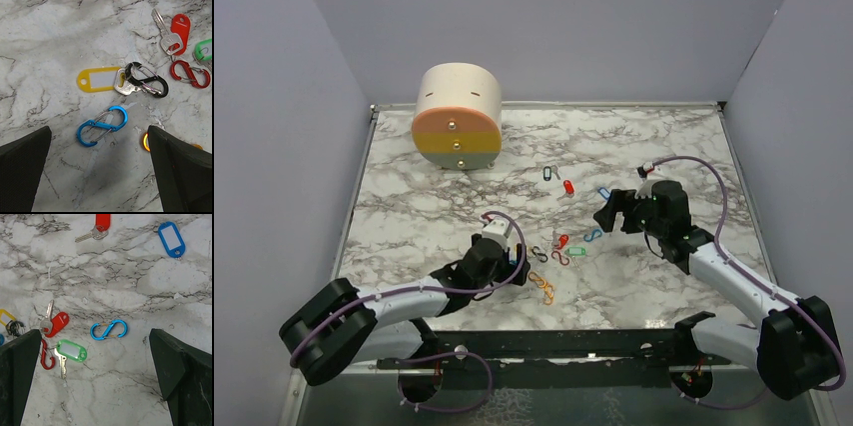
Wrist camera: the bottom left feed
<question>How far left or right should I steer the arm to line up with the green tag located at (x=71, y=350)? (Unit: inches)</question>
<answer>Around 1.5 in to the left.</answer>
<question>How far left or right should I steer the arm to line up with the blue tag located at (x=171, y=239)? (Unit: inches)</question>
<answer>Around 3.7 in to the right.</answer>
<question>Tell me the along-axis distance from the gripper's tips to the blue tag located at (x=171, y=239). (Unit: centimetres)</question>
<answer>About 13.5 cm, forward only.</answer>
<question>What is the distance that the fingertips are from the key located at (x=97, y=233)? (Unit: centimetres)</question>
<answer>About 18.2 cm.</answer>
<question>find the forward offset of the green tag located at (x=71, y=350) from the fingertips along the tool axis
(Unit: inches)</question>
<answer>The green tag located at (x=71, y=350): 1.9 in.</answer>
